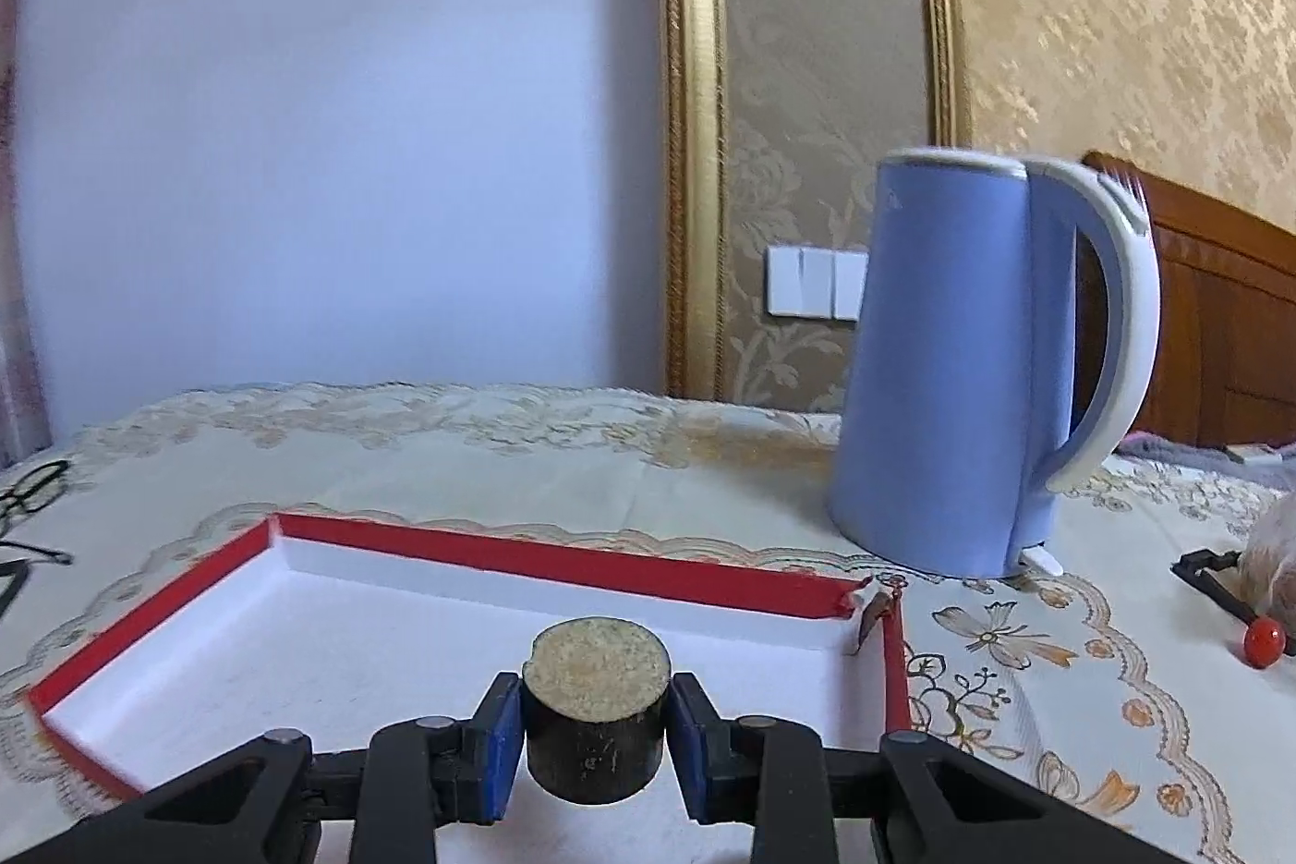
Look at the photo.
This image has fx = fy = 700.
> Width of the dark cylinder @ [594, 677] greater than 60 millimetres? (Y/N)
N
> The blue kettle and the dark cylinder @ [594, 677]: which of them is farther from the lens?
The blue kettle
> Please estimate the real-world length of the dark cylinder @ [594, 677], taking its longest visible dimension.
38 millimetres
